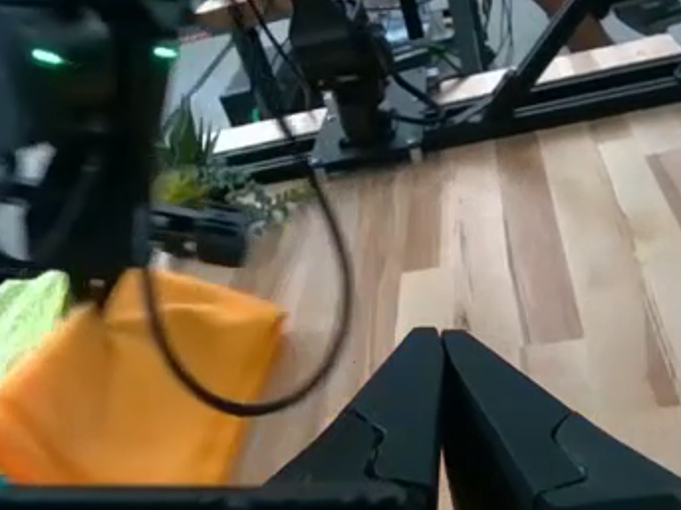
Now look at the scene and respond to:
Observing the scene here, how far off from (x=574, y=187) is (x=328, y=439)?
1.826 ft

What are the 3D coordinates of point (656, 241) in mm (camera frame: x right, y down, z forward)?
(247, -11, 483)

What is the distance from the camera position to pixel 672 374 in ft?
1.250

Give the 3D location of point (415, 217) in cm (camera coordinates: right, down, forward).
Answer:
(7.4, -3.7, 61.9)

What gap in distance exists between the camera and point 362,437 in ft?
0.221

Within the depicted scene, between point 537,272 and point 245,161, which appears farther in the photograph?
point 245,161

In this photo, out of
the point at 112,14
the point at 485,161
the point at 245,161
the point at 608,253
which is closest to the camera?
the point at 112,14

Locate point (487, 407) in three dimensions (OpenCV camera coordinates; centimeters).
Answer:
(1.7, 1.8, 7.4)

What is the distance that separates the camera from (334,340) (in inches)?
19.67

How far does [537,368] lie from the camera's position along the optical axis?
0.420m

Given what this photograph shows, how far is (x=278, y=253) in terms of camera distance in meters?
0.640

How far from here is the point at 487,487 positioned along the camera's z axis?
0.073 m

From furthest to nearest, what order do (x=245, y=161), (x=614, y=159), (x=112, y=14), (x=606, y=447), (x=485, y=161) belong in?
(x=245, y=161) > (x=485, y=161) > (x=614, y=159) > (x=112, y=14) > (x=606, y=447)

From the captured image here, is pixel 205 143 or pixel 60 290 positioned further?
pixel 205 143

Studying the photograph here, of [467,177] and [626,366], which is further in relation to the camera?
[467,177]

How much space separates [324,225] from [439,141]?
0.547 feet

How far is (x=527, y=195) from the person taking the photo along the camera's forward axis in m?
0.589

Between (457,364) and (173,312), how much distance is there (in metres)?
0.368

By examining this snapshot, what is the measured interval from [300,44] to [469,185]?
22.4cm

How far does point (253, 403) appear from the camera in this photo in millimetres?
469

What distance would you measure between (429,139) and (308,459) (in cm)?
66.8

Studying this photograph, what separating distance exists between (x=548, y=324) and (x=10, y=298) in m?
0.440

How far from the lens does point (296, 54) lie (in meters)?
0.668
